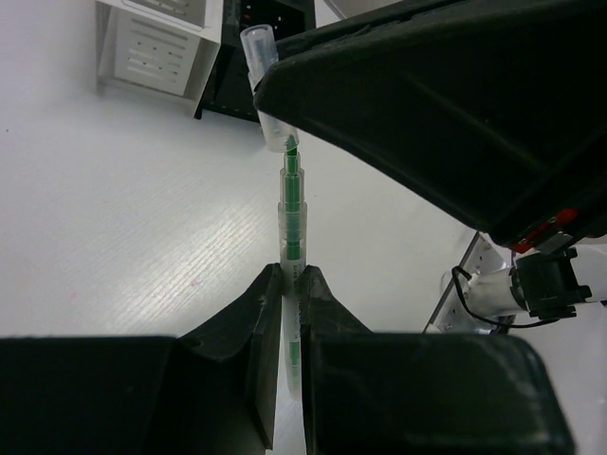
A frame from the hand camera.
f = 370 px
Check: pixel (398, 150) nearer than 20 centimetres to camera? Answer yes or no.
Yes
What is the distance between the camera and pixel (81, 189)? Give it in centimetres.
Roughly 37.1 centimetres
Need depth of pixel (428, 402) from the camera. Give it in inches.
Roughly 1.2 inches
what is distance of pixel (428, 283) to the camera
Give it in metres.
Roughly 0.543 metres
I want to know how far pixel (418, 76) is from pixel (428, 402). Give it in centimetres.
Roughly 8.3 centimetres
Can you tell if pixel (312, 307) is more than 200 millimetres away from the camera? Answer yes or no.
No
